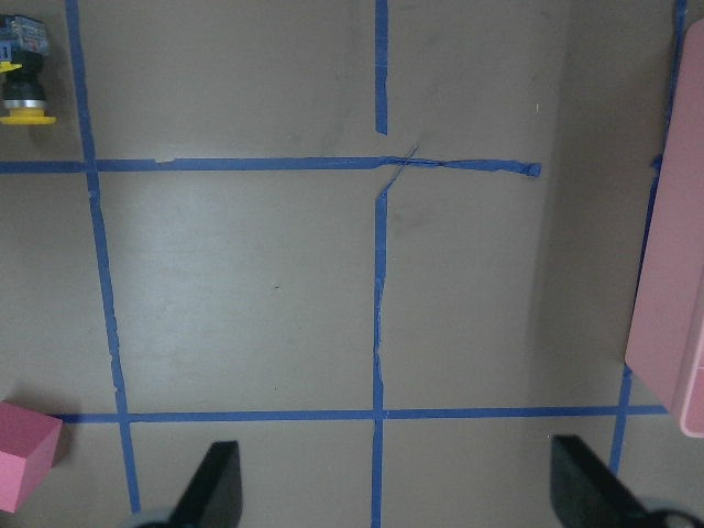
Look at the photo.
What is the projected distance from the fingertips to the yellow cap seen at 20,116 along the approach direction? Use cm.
24.3
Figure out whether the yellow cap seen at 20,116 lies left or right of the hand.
left
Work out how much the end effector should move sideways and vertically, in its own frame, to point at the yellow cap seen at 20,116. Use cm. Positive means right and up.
[-27.0, 14.8]
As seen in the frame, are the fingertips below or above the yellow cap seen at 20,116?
below
